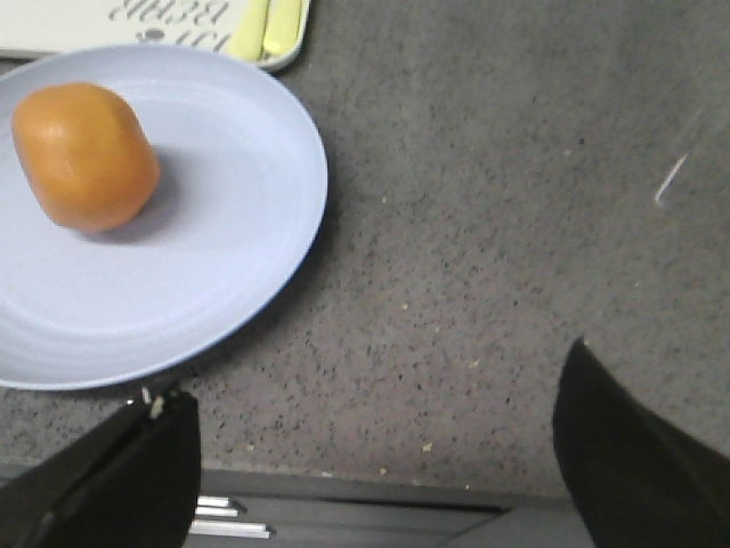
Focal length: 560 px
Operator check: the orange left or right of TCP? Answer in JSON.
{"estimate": "left"}
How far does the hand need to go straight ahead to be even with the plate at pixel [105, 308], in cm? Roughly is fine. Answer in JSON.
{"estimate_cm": 16}
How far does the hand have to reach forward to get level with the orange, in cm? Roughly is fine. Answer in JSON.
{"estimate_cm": 15}
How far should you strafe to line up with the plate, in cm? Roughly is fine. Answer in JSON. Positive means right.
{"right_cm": -13}
